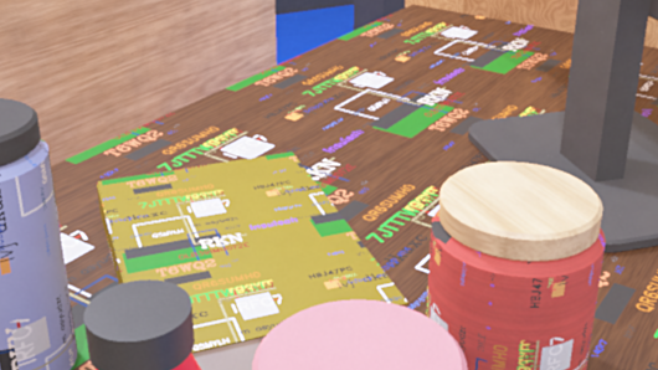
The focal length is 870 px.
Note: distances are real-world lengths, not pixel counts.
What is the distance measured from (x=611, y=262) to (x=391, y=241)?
0.487 feet

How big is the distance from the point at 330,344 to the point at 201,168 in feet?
1.215

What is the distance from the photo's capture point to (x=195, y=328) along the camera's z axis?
0.477 metres

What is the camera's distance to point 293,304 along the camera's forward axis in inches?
19.51

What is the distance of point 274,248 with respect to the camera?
54.9cm

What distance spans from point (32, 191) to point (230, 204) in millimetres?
194

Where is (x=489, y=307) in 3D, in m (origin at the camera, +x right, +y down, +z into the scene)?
(0.077, 0.058, 0.417)

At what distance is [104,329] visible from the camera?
0.244 metres

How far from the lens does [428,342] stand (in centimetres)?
30.0

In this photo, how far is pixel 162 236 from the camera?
1.846 ft

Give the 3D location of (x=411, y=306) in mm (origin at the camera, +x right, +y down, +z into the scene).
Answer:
(51, 74, 538)

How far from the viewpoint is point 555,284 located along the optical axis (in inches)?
16.03

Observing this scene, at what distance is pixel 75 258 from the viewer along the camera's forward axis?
0.588 meters
